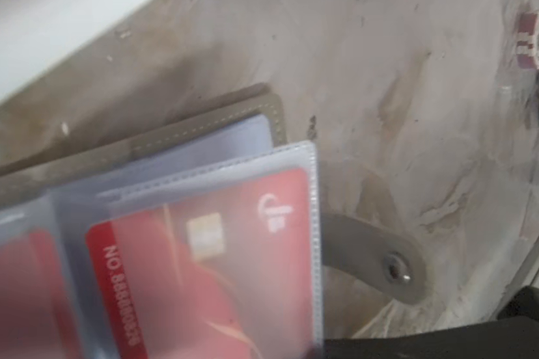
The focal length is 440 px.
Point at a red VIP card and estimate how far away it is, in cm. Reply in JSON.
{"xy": [205, 266], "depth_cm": 11.0}
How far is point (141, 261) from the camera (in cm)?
10.4
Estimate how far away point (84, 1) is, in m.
0.062
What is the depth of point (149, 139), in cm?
11.9
